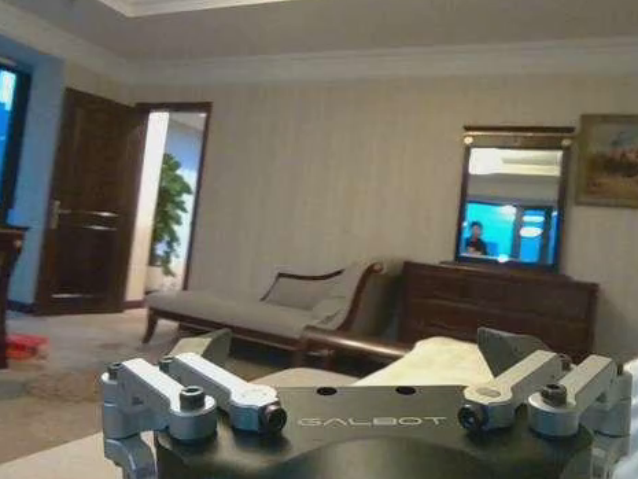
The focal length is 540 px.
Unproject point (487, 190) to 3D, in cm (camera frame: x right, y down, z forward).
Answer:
(116.6, -34.3, 371.4)

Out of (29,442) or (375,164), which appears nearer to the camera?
(29,442)

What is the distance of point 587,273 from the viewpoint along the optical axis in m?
3.446

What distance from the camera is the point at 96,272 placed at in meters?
5.018

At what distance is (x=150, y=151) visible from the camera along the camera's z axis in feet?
17.602

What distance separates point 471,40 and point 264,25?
1.490 meters

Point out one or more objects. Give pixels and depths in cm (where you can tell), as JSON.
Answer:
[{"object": "dark dresser", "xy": [495, 306], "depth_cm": 322.9}, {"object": "pale chaise", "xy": [257, 312], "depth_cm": 374.0}, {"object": "mirror", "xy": [515, 199]}]

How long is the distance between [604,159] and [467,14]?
4.223ft

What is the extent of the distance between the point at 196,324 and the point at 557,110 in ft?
9.522

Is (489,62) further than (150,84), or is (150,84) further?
(150,84)

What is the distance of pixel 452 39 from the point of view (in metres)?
3.747

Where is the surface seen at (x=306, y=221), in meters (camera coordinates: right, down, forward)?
(-0.099, -0.145, 4.335)

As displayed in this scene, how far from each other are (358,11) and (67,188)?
2899 mm

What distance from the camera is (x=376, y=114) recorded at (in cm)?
412.8

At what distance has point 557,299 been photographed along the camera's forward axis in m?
3.080

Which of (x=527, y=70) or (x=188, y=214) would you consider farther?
(x=188, y=214)

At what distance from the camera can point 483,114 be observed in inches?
148.80

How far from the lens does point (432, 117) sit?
3940mm
